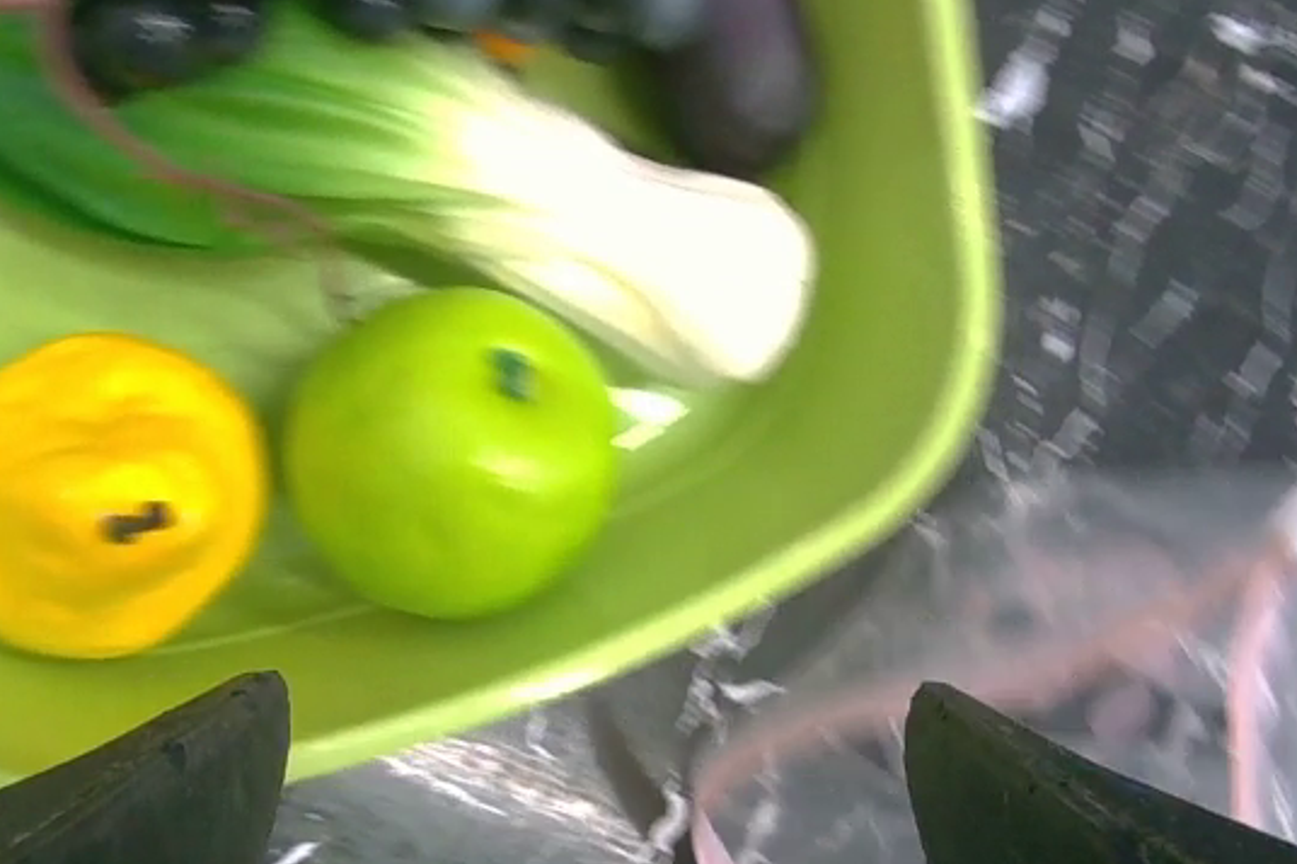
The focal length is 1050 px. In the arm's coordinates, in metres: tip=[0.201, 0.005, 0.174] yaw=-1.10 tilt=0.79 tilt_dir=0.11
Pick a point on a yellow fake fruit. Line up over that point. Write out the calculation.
Yellow fake fruit: pixel (88, 470)
Where the gripper would land: (459, 594)
Offset right in the picture: about -0.074 m
Offset up in the picture: about 0.029 m
Picture right, in the arm's axes = (cos(yaw), sin(yaw)) = (cos(-1.10), sin(-1.10)) = (0.454, -0.891)
Picture up, in the arm's axes = (-sin(yaw), cos(yaw)) = (0.891, 0.454)
Move = offset right * picture right + offset up * picture up = -0.074 * (0.454, -0.891) + 0.029 * (0.891, 0.454) = (-0.008, 0.079) m
Target = tip + move = (0.201, 0.005) + (-0.008, 0.079) = (0.193, 0.084) m
Length of the move = sqrt((-0.008)^2 + 0.079^2) = 0.079 m
Lined up before the move (within 0.02 m)? 0.079 >= 0.02, so no
